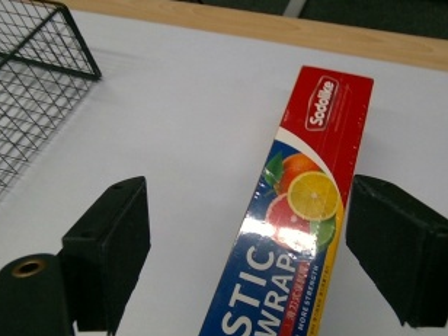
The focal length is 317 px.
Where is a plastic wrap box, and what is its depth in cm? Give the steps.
Position in the image: (293, 219)
Edge pixels: (251, 201), (339, 234)
Span in the image = √((339 − 251)² + (234 − 201)²) = 94 px
Physical span ≈ 5.0 cm
Depth = focal length × physical span ÷ span in the image = 317 × 5.0 ÷ 94 = 16.9 cm
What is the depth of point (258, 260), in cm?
16.3
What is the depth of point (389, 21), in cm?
116.7
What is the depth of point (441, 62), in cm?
31.4
